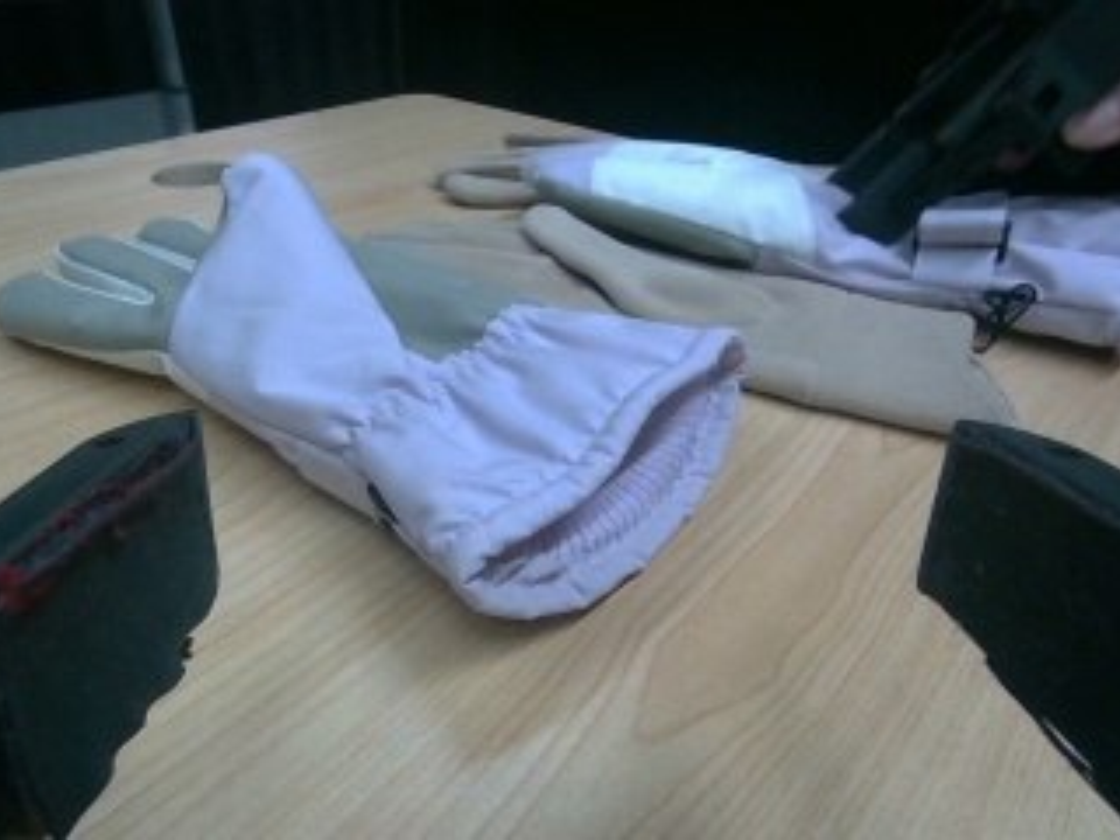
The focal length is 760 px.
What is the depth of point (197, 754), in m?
0.141
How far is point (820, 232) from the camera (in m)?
0.300
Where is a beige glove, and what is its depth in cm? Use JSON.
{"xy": [855, 355], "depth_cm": 26.6}
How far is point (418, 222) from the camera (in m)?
0.372
